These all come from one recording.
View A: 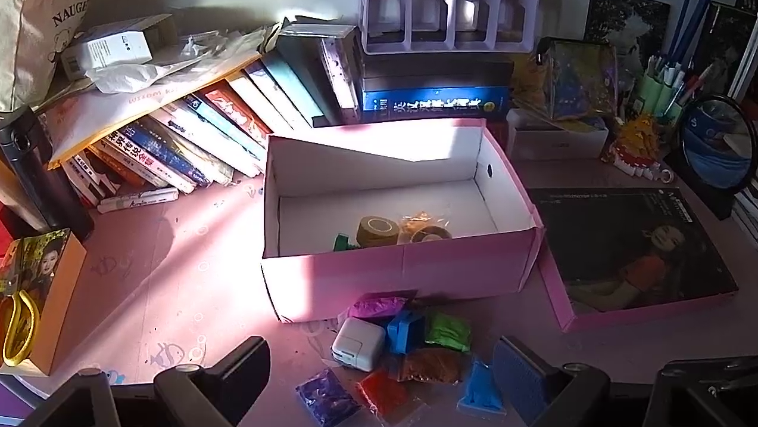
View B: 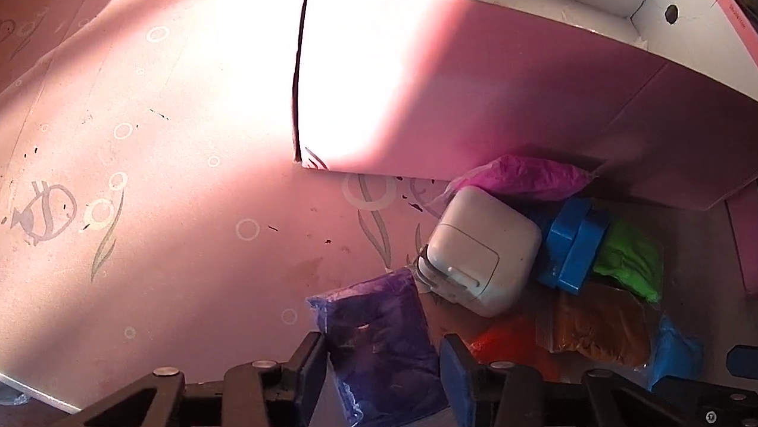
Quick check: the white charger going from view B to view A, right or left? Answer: Left
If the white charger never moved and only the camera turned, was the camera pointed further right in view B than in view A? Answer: No
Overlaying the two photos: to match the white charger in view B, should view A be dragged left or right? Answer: Right
